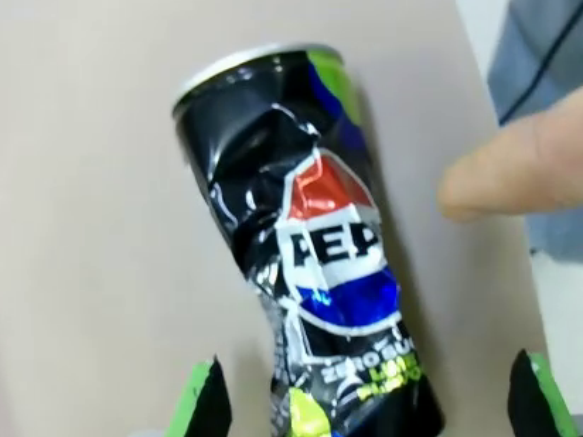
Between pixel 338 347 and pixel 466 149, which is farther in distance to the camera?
pixel 466 149

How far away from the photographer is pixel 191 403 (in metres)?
0.118

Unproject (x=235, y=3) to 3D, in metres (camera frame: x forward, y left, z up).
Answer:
(0.175, 0.021, 0.077)

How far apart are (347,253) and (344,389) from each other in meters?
0.032

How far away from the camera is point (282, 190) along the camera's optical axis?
12.0 centimetres

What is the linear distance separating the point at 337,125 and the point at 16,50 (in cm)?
15.3

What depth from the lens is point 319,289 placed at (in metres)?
0.120

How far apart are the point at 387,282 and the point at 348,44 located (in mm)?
87

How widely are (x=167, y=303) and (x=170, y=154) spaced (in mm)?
51

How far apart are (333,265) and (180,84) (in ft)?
0.312

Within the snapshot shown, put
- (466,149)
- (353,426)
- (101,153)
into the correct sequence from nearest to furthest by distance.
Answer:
(353,426), (466,149), (101,153)

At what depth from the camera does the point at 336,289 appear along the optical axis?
11.9 centimetres

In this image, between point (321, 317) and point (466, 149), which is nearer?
point (321, 317)

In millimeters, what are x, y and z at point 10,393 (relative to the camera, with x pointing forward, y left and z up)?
(185, 116, -70)

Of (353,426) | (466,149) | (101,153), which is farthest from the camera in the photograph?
(101,153)

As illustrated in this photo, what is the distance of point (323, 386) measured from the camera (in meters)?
0.118

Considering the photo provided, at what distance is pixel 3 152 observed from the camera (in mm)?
190

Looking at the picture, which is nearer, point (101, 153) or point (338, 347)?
point (338, 347)

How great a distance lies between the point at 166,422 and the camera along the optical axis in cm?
17.2

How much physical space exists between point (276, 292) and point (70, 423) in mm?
116

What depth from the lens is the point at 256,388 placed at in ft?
0.547

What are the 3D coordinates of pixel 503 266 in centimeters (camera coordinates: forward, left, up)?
(15.5, -6.6, -1.5)

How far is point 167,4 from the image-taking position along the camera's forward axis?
180 millimetres
